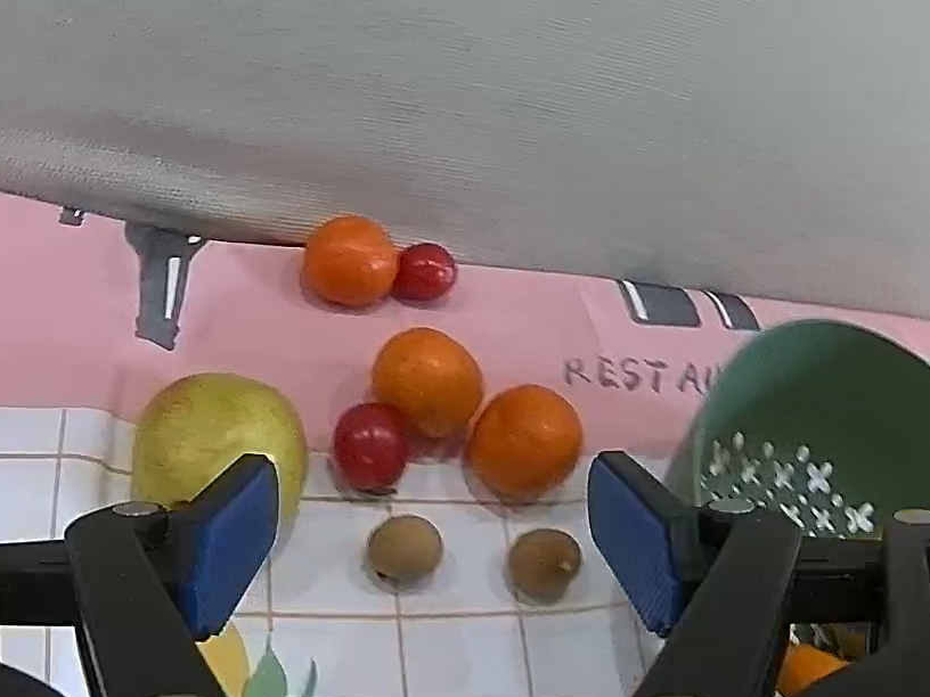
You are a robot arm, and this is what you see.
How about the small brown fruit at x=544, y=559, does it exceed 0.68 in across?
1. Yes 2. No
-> 1. Yes
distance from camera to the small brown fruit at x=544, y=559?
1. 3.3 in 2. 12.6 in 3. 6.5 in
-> 2. 12.6 in
